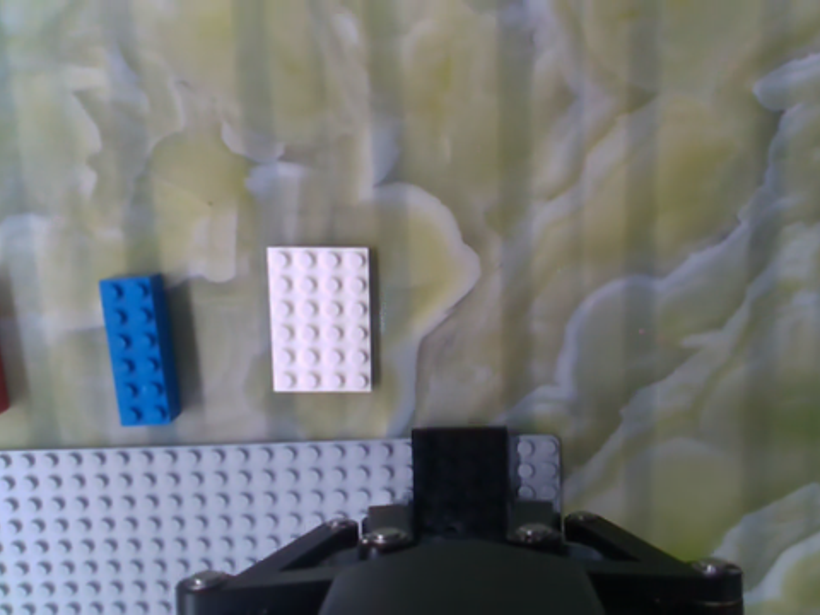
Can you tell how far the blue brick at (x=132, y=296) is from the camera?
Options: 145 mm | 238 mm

238 mm

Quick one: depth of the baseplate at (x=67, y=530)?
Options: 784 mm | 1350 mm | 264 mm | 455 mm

264 mm

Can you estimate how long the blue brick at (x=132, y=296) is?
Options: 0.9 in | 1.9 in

1.9 in

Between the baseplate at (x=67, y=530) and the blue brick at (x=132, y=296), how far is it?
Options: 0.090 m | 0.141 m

0.090 m

